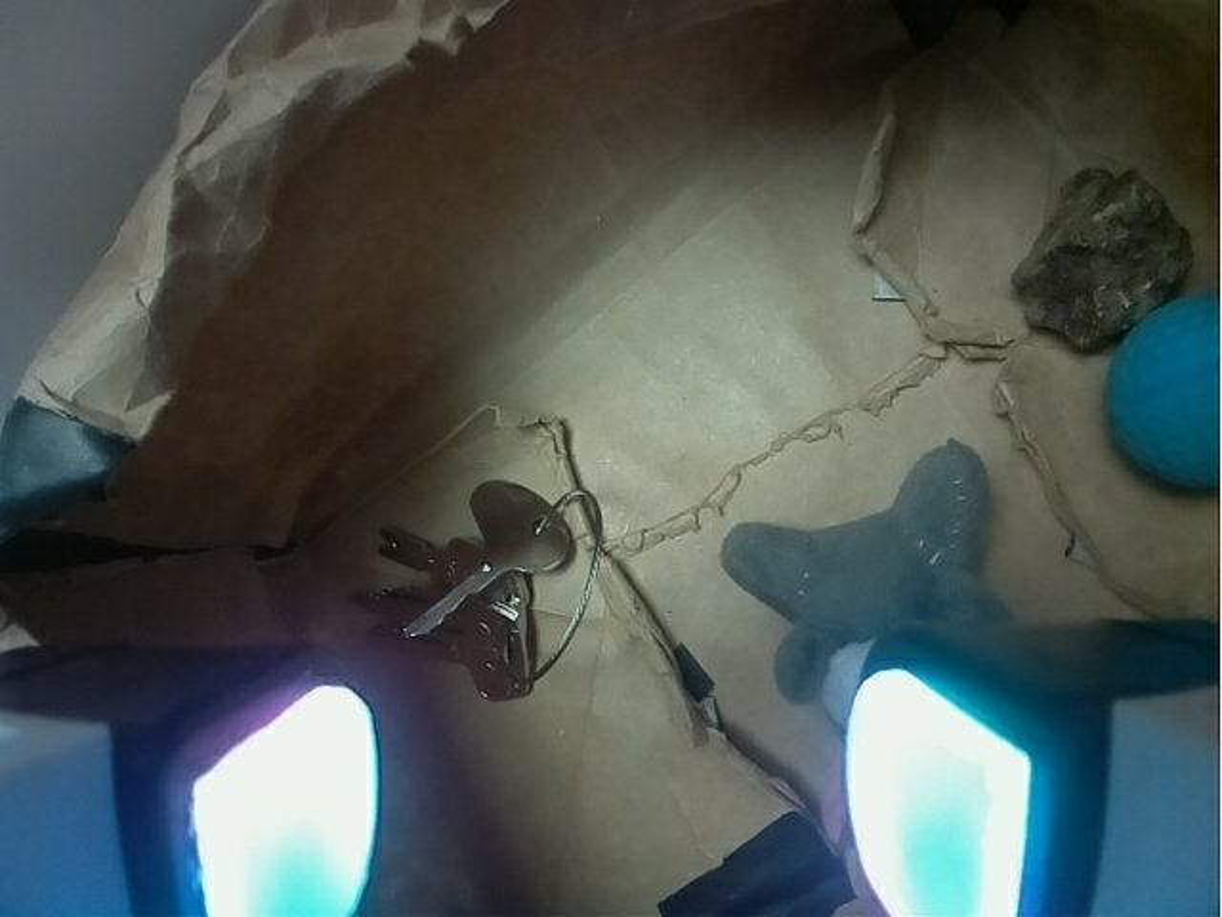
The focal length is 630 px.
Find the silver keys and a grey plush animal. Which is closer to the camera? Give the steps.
Silver keys: at (485, 577), depth ≈ 18.1 cm
Grey plush animal: at (879, 562), depth ≈ 13.2 cm
Compare the depths: 13.2 < 18.1
Closer to the camera: grey plush animal
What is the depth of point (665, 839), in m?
0.160
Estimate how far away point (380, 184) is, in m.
0.139
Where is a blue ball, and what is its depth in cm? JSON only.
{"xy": [1175, 392], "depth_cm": 11.1}
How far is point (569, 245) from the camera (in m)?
0.178
